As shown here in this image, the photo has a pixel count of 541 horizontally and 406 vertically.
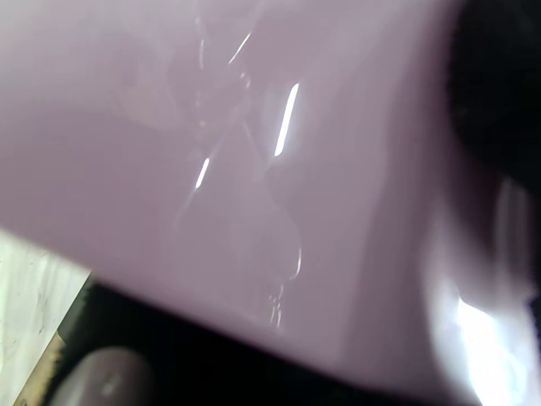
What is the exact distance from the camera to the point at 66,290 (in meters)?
0.45

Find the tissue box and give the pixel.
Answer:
(187,170)

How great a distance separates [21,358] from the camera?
430mm

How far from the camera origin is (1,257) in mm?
247

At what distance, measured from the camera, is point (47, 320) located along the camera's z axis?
17.30 inches

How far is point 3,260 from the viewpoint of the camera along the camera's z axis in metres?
0.25

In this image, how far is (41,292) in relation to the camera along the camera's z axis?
0.36 meters

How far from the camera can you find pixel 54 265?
1.166ft
